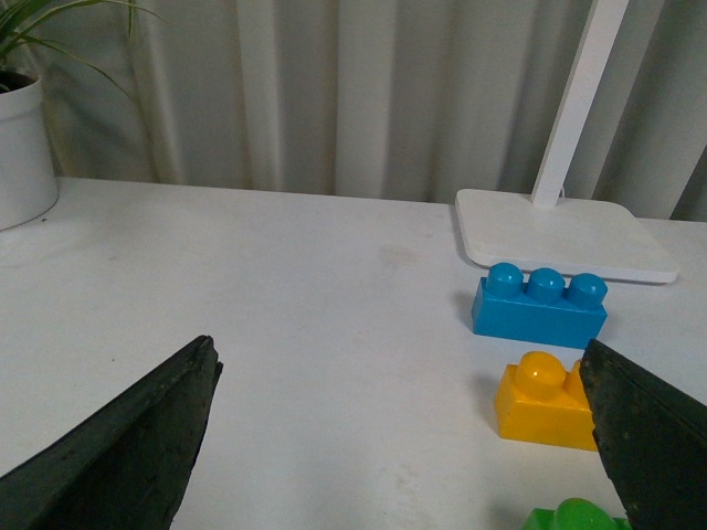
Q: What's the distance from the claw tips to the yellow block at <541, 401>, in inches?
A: 7.9
